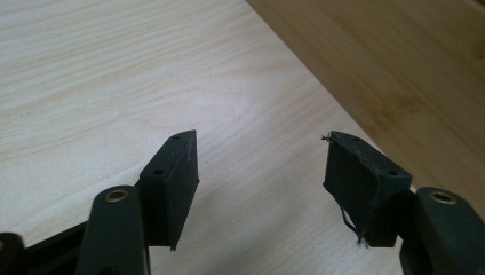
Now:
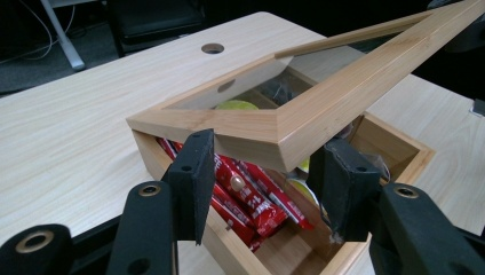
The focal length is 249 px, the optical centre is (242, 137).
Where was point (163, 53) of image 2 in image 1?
out of view
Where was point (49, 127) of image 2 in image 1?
out of view
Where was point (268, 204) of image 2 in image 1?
out of view
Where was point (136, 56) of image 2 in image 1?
out of view
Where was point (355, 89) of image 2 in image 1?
moved
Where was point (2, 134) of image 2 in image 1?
out of view
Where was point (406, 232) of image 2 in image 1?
on the gripper
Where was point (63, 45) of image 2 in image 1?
out of view
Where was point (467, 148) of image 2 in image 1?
out of view
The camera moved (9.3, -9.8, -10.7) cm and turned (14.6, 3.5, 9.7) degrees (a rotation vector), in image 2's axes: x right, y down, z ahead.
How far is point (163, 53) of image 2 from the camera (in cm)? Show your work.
Same point in image 1: out of view, so can't triangulate
Depth ≈ 52.1 cm
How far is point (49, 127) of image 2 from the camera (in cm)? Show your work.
Same point in image 1: out of view, so can't triangulate
Depth ≈ 36.0 cm
